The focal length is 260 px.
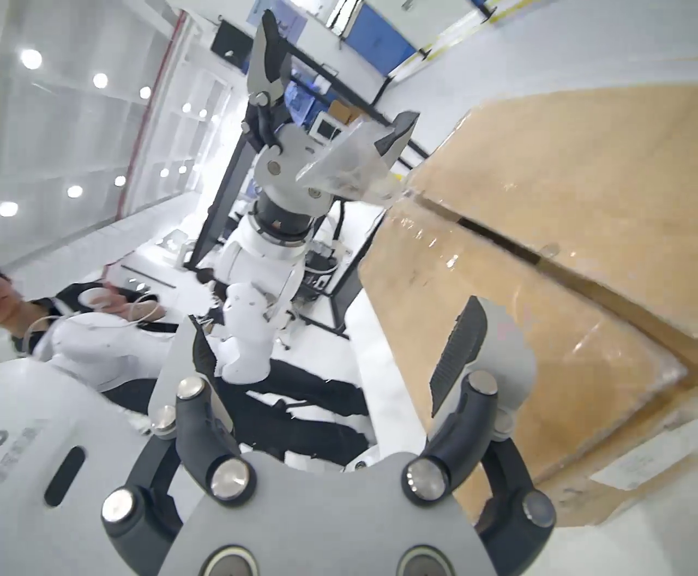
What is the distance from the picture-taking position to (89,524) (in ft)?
0.878

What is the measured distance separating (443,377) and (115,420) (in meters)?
0.448

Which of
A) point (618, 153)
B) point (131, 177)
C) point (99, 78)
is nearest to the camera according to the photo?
point (618, 153)

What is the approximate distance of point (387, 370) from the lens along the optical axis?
0.487 m

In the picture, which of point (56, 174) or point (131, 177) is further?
point (131, 177)

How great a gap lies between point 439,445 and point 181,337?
3.56 inches

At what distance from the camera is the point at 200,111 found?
186.50 inches

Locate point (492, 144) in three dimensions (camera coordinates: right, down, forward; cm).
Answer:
(13.1, -13.0, 22.0)

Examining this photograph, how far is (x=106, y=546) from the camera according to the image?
0.880 feet

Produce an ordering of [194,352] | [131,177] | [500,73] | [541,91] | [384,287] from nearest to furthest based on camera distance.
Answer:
[194,352], [384,287], [541,91], [500,73], [131,177]

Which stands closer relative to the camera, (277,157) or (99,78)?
(277,157)

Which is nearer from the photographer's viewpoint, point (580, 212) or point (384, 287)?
point (580, 212)

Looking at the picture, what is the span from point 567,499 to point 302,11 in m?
4.575

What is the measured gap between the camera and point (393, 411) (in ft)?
1.423

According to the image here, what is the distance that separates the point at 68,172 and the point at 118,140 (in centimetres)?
93.5

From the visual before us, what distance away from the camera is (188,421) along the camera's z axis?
0.227 ft

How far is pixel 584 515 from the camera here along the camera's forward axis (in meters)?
0.164

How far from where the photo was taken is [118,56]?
3.229 meters

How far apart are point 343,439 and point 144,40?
573.6 cm

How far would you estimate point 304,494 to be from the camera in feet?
0.198

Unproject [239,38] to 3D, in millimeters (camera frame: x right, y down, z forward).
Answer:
(-1255, -3142, 2965)

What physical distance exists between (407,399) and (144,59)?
230.41 inches

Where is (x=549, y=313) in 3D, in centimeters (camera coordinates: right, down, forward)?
(10.6, 1.0, 13.3)
